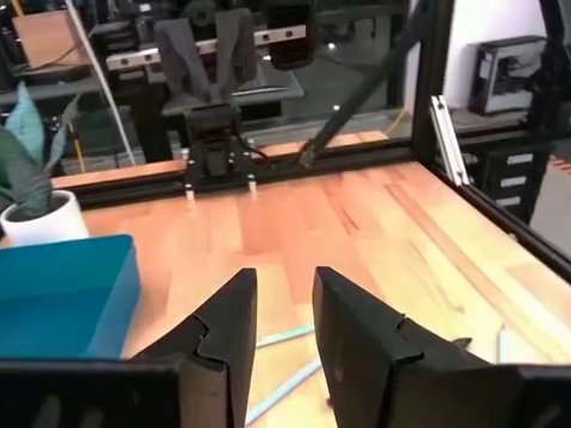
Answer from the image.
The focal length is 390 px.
How far is the blue pencil near [265, 404] from me, looking through this camera (inches)?
Answer:
12.5 inches
In the wrist camera, up or down from the end effector centerline, how far is the blue pencil near [265, 404] (inches)?
Answer:
down: 7.8 inches
